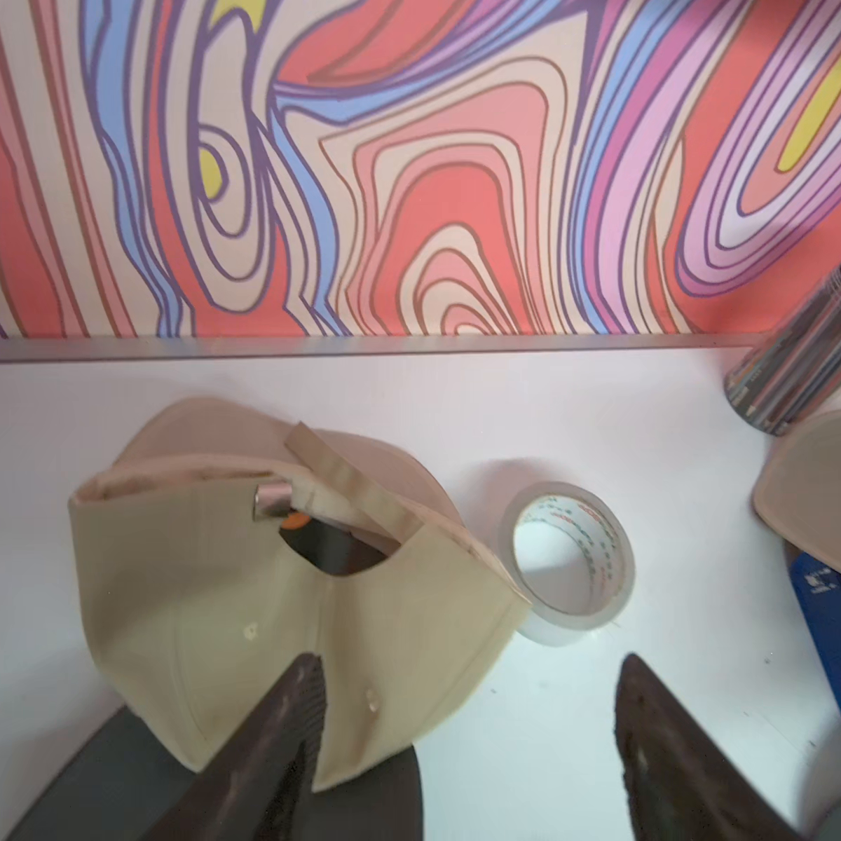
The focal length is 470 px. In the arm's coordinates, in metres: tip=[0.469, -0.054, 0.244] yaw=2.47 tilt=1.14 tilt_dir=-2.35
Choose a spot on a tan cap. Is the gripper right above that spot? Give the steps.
Tan cap: at (238, 582)
Going straight down, the gripper lands at: (381, 751)
Error right in the picture ≈ -0.083 m
Error up in the picture ≈ 0.069 m
Picture right, in the arm's axes = (cos(yaw), sin(yaw)) = (cos(2.47), sin(2.47)) = (-0.783, 0.622)
Picture up, in the arm's axes = (-sin(yaw), cos(yaw)) = (-0.622, -0.783)
Move = error right × picture right + error up × picture up = -0.083 × (-0.783, 0.622) + 0.069 × (-0.622, -0.783) = (0.022, -0.106) m
Goal = tip + move = (0.469, -0.054) + (0.022, -0.106) = (0.491, -0.160) m
Distance to move = √(0.022² + (-0.106)²) = 0.108 m
Lined up (within 0.02 m)? 0.108 ≥ 0.02, so no
